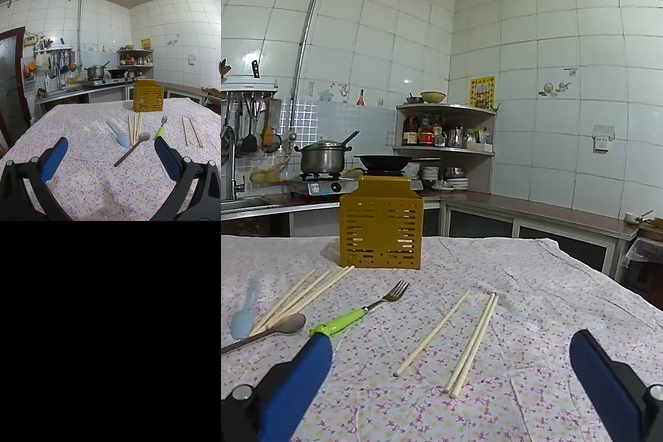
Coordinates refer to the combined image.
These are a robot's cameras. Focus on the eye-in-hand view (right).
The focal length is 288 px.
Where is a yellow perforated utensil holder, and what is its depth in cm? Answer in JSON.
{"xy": [381, 229], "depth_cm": 50.2}
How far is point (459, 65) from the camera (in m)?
2.139
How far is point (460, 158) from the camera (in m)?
2.290
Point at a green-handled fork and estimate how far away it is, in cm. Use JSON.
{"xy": [360, 313], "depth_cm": 34.6}
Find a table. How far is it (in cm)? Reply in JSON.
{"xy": [589, 296], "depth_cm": 44.6}
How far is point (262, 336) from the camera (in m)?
0.264
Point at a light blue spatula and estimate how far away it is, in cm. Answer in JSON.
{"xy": [245, 313], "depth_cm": 30.2}
